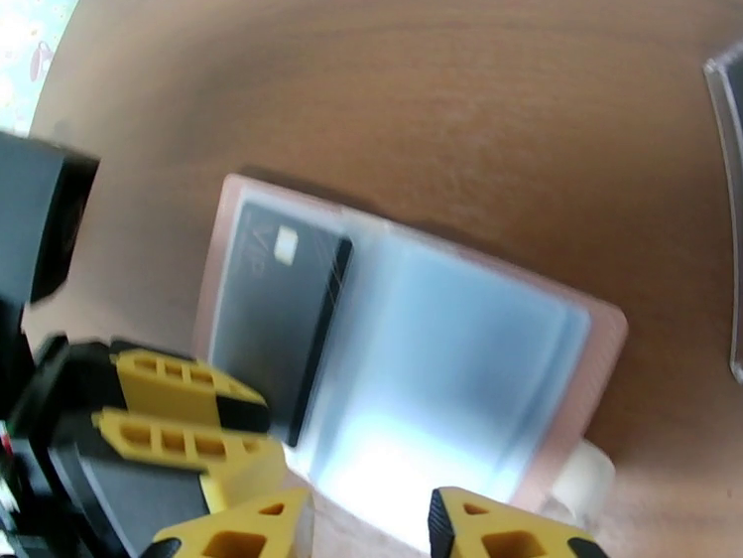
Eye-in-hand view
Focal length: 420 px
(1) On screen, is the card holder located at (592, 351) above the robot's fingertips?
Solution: Yes
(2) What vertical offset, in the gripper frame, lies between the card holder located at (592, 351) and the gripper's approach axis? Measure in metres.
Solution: Up by 0.013 m
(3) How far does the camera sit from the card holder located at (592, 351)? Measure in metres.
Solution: 0.116 m
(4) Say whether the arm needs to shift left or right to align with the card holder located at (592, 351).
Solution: Right
